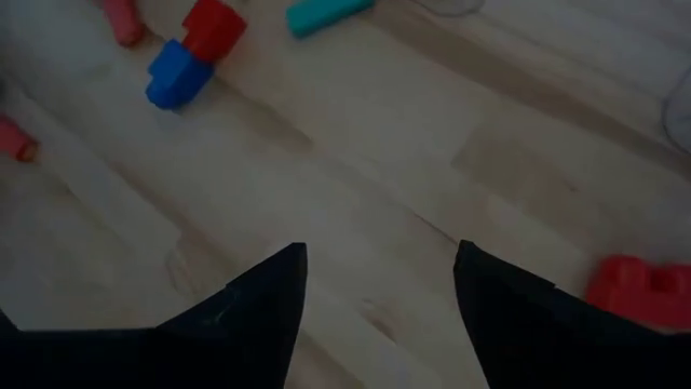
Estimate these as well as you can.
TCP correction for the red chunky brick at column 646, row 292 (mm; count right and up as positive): [+174, -76]
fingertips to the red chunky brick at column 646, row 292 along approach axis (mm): 85
